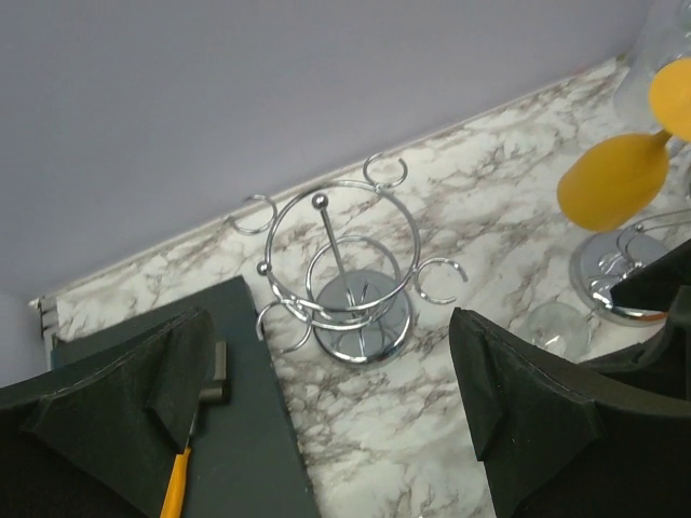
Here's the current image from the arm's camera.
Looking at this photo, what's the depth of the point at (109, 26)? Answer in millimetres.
I'd estimate 432 millimetres.

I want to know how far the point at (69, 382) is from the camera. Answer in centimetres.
Around 8.1 centimetres.

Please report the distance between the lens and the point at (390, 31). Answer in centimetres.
It's roughly 57.5 centimetres from the lens.

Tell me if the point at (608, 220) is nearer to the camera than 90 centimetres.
Yes.

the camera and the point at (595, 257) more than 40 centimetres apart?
Yes.

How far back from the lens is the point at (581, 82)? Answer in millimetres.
I'd estimate 791 millimetres.

